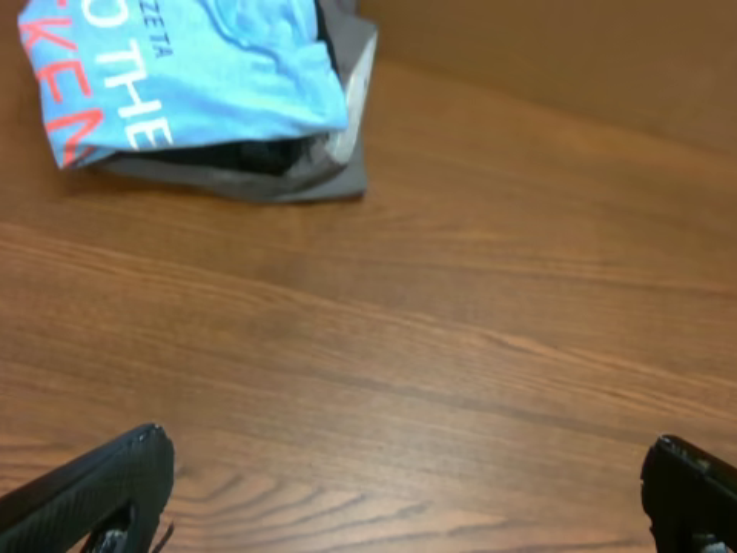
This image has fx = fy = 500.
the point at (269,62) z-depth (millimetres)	433
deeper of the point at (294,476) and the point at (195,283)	point at (195,283)
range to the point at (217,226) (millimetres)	483
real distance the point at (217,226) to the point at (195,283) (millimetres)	63
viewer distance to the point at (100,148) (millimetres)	425
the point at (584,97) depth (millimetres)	656
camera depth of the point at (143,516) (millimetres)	90
